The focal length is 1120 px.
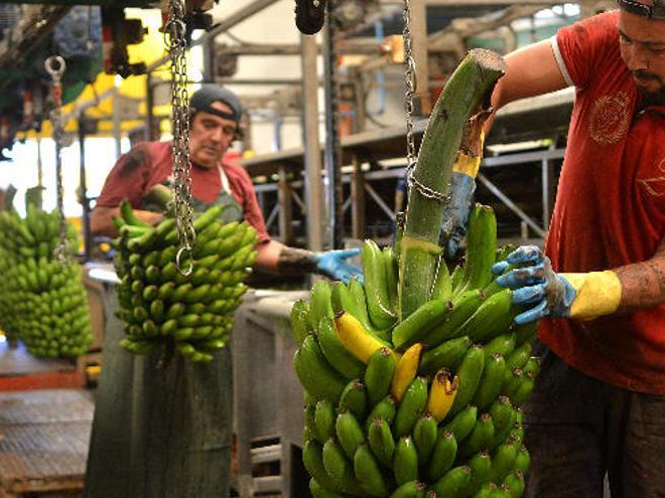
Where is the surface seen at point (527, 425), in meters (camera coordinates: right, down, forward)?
(0.47, 0.43, 2.70)

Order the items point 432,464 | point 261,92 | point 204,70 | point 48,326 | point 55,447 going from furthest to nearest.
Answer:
point 261,92, point 204,70, point 48,326, point 55,447, point 432,464

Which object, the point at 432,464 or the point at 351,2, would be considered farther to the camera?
the point at 351,2

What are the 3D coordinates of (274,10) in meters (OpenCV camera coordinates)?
(-0.77, -3.18, 14.89)

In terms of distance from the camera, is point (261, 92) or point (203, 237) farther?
point (261, 92)

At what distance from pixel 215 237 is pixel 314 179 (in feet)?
5.70

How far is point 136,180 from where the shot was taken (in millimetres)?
4447

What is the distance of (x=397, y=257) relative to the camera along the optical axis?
7.11 ft

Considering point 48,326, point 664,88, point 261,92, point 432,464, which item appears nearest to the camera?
point 432,464

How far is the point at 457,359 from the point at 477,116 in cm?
54

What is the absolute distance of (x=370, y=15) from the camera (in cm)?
993

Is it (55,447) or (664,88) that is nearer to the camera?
(664,88)

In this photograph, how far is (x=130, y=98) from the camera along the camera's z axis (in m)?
11.7

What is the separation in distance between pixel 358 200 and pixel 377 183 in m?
0.17

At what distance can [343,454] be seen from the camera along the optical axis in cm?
190

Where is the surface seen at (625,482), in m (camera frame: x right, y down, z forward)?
(0.68, 0.55, 2.60)

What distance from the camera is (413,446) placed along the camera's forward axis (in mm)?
1844

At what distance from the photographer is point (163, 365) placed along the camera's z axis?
12.2 ft

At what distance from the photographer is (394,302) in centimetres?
208

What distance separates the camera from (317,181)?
552 cm

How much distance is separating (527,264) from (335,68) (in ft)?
10.3

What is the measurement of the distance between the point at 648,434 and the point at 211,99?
2.52m

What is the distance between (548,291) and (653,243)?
1.75 ft
